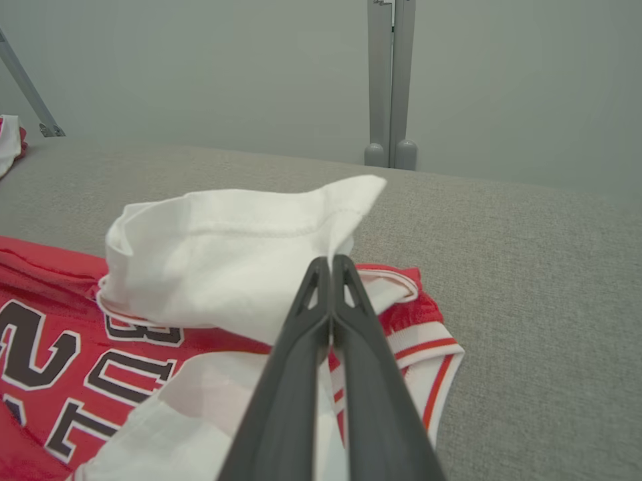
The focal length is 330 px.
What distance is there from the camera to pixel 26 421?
6.37 inches

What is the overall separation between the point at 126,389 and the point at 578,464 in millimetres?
216

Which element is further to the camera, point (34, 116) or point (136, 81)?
point (34, 116)

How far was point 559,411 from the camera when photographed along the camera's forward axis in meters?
0.151

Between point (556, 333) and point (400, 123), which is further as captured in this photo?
point (400, 123)

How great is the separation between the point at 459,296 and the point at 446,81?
1.510 ft

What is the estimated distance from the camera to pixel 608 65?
1.453 ft

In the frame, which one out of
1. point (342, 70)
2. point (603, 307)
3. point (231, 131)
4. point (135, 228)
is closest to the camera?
point (135, 228)

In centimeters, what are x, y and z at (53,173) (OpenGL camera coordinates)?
(-32.8, 8.3, -39.5)

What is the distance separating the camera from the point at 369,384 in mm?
63

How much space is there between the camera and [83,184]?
0.362 metres

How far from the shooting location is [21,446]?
150mm

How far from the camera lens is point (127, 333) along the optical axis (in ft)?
0.641

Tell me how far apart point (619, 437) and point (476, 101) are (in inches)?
20.57

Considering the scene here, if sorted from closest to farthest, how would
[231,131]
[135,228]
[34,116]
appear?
[135,228], [231,131], [34,116]

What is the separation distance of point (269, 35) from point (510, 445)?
64.3cm

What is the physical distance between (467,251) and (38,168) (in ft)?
1.668

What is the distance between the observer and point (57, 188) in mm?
359

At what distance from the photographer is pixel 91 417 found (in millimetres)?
162

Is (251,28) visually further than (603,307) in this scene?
Yes

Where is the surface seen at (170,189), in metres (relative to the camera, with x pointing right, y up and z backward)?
(-0.150, 0.051, -0.331)

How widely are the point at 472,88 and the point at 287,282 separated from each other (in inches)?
21.77

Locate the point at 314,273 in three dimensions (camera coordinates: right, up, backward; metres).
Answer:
(-0.001, -0.009, -0.092)
